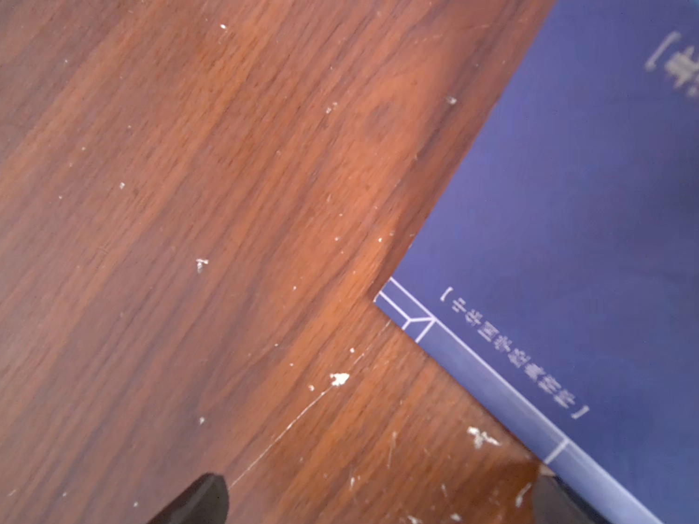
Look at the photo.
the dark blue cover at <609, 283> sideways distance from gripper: right by 0.06 meters
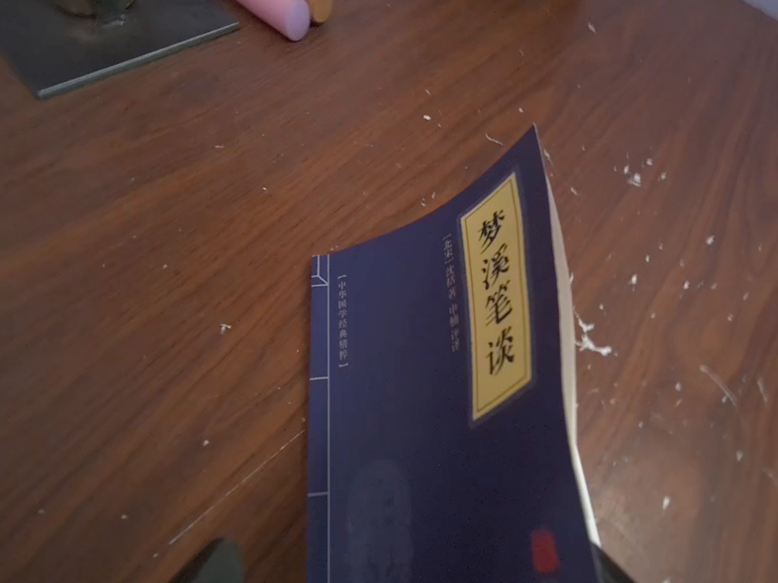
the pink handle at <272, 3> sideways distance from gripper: left by 0.09 meters
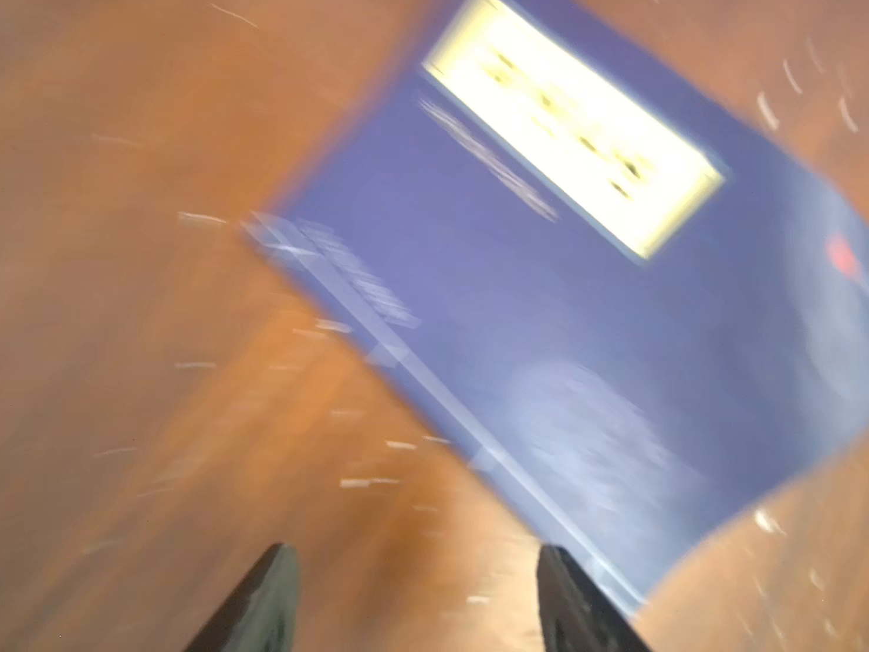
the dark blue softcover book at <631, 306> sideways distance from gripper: right by 0.08 meters
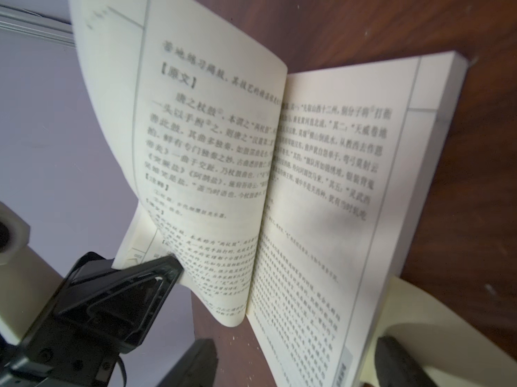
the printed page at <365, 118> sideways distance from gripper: right by 0.03 meters
